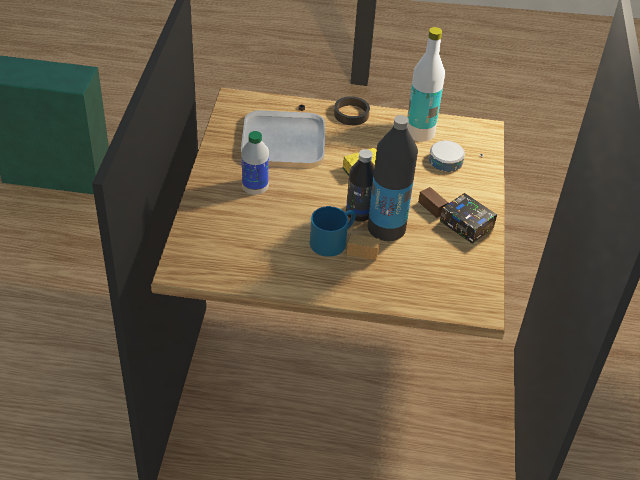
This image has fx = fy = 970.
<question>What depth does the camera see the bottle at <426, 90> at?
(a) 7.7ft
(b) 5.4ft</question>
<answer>a</answer>
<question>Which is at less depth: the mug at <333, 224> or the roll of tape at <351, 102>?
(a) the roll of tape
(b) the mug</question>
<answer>b</answer>
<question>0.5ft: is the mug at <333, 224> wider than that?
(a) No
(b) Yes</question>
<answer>a</answer>
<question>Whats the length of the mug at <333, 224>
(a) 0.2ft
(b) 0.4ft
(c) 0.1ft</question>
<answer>b</answer>
